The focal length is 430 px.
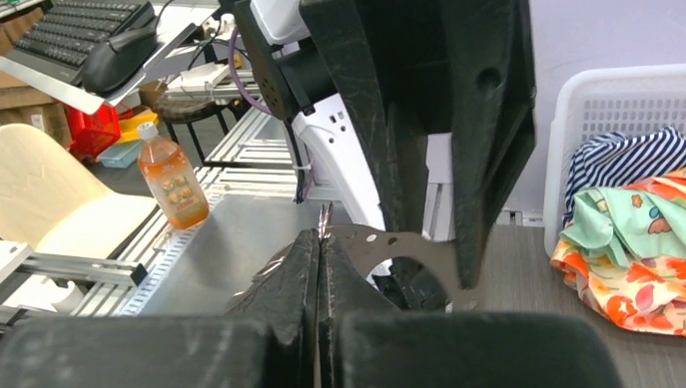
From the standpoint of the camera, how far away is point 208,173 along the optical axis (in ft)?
3.123

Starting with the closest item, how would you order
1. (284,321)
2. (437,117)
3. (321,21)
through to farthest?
(284,321), (321,21), (437,117)

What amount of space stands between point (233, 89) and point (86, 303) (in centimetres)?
73.6

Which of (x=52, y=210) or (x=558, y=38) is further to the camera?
(x=52, y=210)

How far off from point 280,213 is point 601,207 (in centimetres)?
50.5

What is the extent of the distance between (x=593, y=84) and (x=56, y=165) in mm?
1693

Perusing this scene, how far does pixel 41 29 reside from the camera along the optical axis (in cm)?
64.4

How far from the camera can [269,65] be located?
431 mm

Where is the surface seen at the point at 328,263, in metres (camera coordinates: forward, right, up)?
(0.112, -0.004, -0.018)

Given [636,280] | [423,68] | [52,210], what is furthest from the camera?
[52,210]

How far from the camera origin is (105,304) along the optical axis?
0.687m

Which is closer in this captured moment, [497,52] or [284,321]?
[284,321]

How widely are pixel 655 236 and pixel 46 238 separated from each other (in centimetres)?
173.4

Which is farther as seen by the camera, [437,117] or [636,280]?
[636,280]

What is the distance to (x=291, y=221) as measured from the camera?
773 mm

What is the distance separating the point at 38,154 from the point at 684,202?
70.38 inches

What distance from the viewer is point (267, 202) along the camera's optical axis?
0.828 metres

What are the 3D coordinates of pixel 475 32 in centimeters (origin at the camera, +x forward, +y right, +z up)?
(13.8, 4.2, 5.2)

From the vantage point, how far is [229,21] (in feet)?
2.088

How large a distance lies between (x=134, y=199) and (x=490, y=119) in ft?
5.408

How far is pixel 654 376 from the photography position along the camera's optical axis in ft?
1.557

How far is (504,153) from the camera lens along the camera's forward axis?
0.549 feet

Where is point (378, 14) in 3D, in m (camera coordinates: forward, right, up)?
(0.159, 0.013, 0.066)
